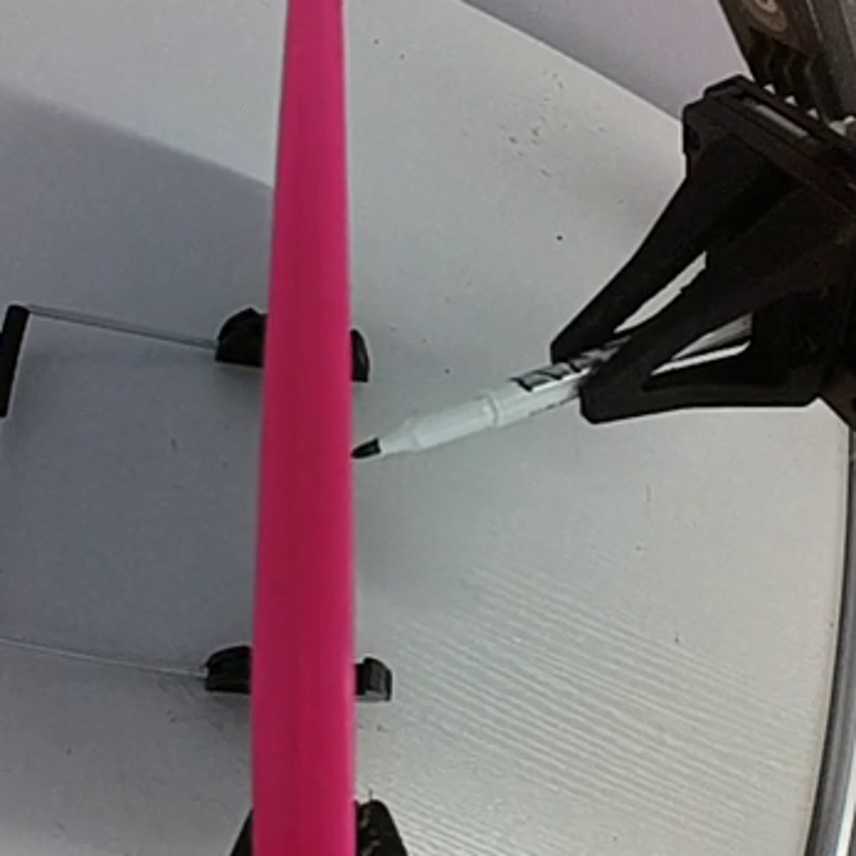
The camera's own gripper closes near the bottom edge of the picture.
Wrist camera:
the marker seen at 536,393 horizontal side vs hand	Right
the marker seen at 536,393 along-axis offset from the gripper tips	12.1 cm
